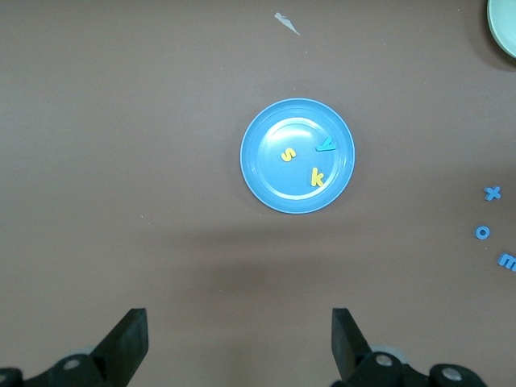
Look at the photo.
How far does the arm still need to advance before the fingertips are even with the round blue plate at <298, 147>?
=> About 398mm along the axis.
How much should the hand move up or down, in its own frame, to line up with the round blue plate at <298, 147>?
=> Shift 116mm up.
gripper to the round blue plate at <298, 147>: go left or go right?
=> Right.
